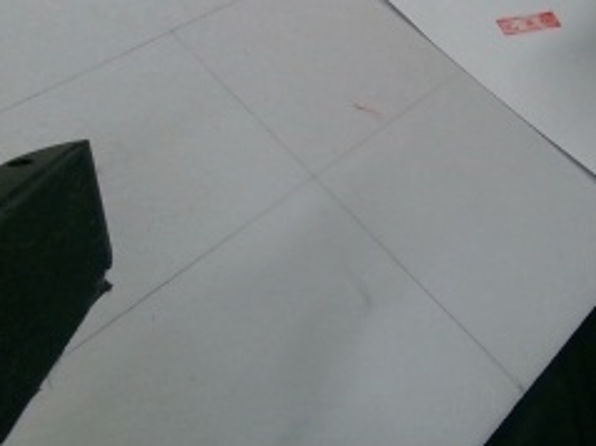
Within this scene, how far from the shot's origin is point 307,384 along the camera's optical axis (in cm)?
17.3

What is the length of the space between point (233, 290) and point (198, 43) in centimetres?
11.3

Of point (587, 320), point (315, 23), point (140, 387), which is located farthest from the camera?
point (315, 23)

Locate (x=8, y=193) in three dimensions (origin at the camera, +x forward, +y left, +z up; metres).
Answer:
(0.071, 0.037, 0.004)

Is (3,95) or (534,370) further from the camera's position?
(3,95)

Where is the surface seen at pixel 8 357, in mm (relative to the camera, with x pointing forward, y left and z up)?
(70, 36, -17)

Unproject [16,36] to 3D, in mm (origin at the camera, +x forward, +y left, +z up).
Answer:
(223, 113, 75)

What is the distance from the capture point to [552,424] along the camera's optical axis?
0.200 meters

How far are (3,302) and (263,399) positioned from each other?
0.114 m

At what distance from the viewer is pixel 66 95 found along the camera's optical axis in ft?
0.698

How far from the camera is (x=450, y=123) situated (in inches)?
9.04

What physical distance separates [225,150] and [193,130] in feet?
0.050

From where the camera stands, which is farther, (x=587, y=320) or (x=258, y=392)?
(x=587, y=320)

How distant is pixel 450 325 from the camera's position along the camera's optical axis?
18.8cm

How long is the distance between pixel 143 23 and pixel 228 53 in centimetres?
3.8

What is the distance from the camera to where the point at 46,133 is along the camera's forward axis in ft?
0.670

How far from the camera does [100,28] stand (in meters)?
0.230

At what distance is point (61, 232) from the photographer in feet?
0.259

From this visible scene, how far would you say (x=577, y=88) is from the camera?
24.9cm

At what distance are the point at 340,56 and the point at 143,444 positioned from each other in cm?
17.2

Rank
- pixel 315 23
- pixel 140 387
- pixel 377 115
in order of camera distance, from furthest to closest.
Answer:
pixel 315 23 > pixel 377 115 > pixel 140 387

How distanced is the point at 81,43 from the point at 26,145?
0.172ft
